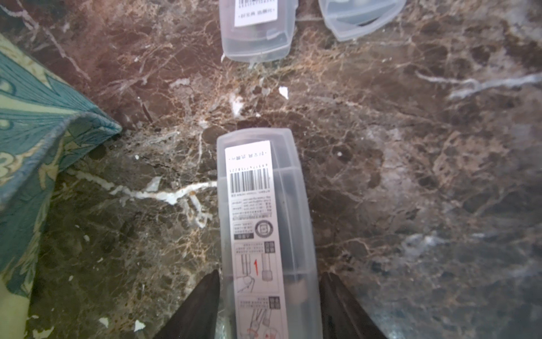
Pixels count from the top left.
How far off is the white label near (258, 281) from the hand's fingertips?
I estimate 0.010 m.

